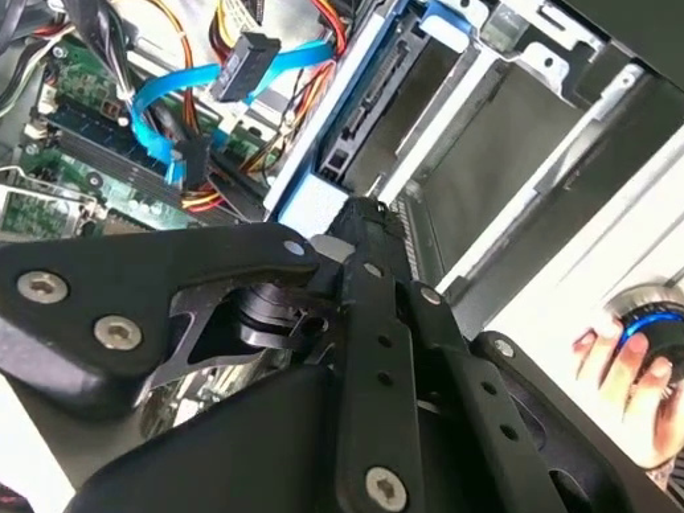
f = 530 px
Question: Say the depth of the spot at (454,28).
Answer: 17.1 centimeters

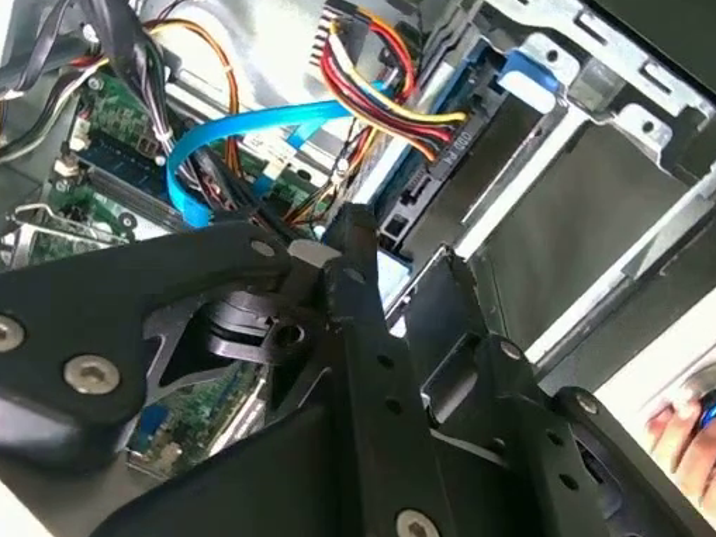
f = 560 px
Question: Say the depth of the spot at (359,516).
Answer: 6.2 centimeters

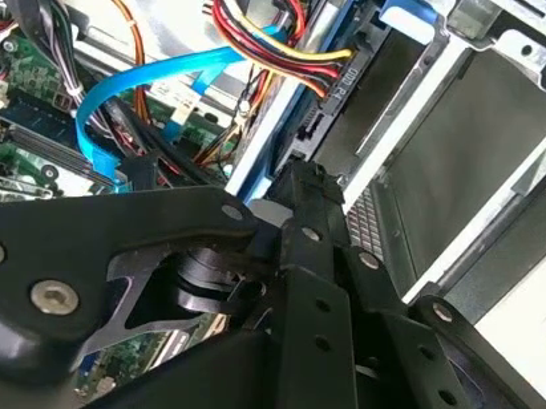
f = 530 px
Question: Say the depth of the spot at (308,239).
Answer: 12.5 centimeters

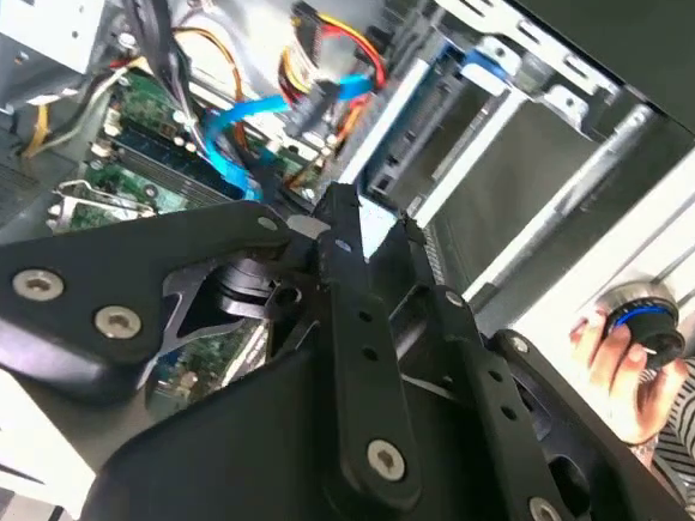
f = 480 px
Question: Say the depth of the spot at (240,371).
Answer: 37.7 centimeters

